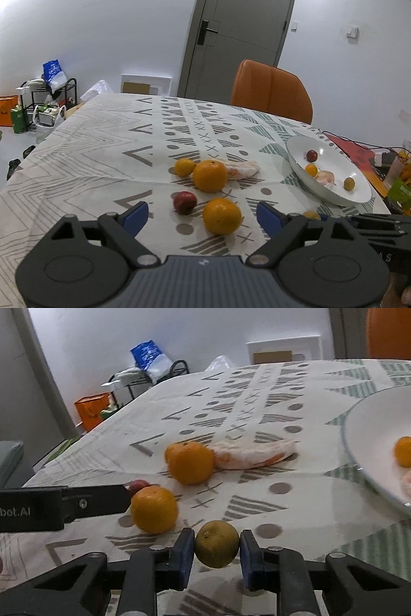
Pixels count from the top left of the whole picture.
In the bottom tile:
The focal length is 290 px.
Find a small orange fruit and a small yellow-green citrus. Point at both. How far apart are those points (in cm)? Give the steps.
Small orange fruit: at (407, 450), depth ≈ 19.4 cm
Small yellow-green citrus: at (217, 544), depth ≈ 12.1 cm
Offset in the image plane ≈ 15.6 cm
Depth offset = 19.4 - 12.1 = 7.3 cm
Distance = √(offset in the image plane² + depth offset²) = √(15.6² + 7.3²) = 17.2 cm
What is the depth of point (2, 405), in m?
1.99
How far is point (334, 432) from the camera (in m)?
0.28
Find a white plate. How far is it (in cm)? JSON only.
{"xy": [385, 412], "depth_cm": 24.1}
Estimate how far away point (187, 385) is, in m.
0.54
